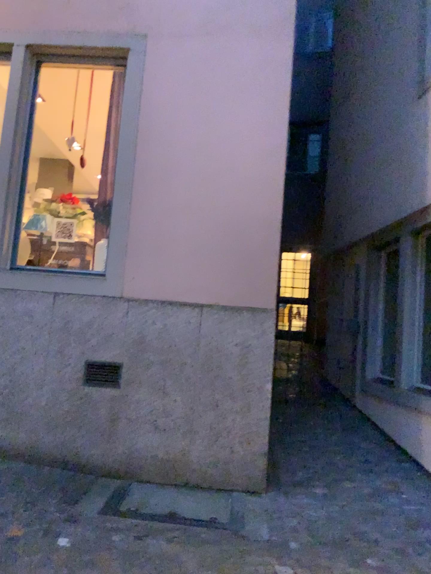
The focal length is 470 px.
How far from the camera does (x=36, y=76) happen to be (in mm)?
4383

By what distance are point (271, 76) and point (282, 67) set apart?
14 centimetres

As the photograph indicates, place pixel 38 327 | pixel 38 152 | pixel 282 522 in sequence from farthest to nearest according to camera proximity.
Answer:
pixel 38 152 → pixel 38 327 → pixel 282 522

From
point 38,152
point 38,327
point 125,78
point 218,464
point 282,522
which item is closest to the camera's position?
point 282,522

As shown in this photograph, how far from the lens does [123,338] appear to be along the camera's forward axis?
3861 mm

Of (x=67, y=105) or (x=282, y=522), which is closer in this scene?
(x=282, y=522)

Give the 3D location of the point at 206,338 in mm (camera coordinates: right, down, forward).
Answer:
(-65, 467, 3828)

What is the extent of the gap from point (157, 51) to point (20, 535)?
3802mm

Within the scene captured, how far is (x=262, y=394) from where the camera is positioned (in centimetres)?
376

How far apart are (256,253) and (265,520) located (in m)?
1.98

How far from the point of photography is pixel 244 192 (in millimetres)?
3984

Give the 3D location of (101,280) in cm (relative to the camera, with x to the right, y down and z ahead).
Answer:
(-95, 0, 397)

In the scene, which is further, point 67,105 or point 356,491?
point 67,105

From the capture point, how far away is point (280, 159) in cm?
402

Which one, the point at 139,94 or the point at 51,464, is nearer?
the point at 51,464

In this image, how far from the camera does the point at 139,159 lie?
4.07m

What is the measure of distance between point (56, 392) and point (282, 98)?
3106 millimetres

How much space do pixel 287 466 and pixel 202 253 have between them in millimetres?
1981

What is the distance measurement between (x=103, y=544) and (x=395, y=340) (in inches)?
133

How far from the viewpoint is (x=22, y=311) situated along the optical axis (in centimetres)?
393

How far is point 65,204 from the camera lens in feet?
14.0

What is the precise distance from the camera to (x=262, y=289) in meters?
3.88

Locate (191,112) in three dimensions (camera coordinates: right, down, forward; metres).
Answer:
(-0.21, -1.46, 4.09)
